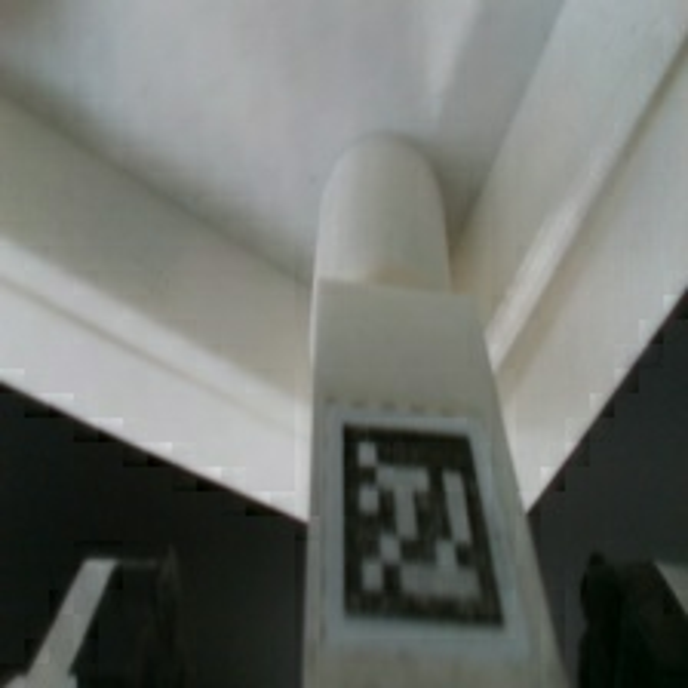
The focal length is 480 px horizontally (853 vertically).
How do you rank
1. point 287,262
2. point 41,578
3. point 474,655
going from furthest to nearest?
point 41,578 > point 287,262 > point 474,655

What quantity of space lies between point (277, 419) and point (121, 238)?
1.81 inches

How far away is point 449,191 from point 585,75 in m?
0.037

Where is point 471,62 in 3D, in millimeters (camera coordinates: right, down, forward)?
(28, -36, 112)

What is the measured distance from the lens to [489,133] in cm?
11.9

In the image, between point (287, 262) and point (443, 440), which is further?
point (287, 262)

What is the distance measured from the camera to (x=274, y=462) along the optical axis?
133mm

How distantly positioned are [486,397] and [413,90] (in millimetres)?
50

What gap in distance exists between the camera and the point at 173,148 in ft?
0.406

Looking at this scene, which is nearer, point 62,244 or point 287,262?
point 62,244

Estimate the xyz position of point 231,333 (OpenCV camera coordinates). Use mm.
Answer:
(-30, -1, 123)

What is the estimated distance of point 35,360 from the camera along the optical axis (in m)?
0.121

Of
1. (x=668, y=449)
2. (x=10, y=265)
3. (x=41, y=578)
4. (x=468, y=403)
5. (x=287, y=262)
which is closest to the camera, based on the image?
(x=468, y=403)

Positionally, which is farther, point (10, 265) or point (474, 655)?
point (10, 265)

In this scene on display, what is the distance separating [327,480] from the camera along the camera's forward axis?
0.243ft

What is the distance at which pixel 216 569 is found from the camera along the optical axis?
20.5 cm

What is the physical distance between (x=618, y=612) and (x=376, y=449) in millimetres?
40

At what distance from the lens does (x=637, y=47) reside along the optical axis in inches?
3.26

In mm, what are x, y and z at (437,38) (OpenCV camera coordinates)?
(20, -38, 110)

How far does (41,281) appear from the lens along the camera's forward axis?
0.364 ft

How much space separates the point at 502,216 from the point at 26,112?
0.386 ft

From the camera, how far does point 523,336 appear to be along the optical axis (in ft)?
0.362
